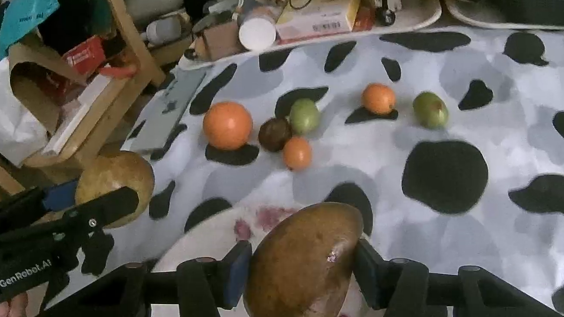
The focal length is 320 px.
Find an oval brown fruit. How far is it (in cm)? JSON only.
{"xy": [300, 271], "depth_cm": 11.6}
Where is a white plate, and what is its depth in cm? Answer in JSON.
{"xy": [214, 237], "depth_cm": 24.7}
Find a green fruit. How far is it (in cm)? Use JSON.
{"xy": [430, 109], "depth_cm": 26.3}
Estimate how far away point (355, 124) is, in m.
0.305
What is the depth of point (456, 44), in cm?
32.0
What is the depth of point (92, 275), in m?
0.292
